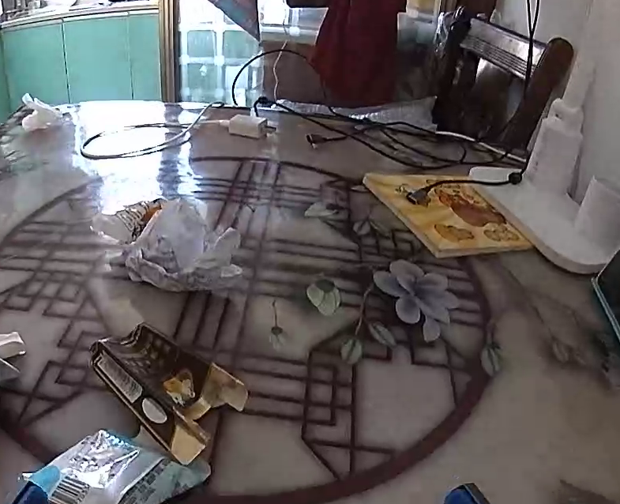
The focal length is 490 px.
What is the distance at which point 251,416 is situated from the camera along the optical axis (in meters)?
0.266

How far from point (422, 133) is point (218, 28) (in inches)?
27.05

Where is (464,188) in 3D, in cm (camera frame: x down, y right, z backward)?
(-8.2, 18.5, -56.6)

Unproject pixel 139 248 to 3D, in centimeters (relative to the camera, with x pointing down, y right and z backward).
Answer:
(-0.5, -12.1, -33.4)

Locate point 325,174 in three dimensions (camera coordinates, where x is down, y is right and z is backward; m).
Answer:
(-0.089, 0.019, -0.554)

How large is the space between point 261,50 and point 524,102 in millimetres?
689

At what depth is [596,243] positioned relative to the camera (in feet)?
1.569

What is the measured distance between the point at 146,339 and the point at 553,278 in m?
0.380

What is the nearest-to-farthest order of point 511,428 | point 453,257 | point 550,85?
point 511,428, point 453,257, point 550,85

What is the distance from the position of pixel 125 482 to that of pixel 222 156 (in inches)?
17.21

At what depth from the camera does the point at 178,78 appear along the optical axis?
120.9cm

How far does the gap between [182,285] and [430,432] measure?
0.641 feet

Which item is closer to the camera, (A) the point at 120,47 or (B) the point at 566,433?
(B) the point at 566,433

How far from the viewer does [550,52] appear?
664mm

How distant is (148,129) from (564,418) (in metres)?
0.592

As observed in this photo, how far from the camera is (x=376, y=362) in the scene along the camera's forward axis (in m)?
0.315

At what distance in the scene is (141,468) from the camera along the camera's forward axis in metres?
0.202

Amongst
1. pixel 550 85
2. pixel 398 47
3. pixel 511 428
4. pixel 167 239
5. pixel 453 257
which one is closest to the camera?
pixel 511 428

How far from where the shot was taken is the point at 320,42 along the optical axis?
1065 millimetres

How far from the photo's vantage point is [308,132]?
0.664 m

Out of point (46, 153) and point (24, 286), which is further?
point (46, 153)

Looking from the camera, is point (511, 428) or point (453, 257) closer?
point (511, 428)

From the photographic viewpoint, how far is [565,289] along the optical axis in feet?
1.409
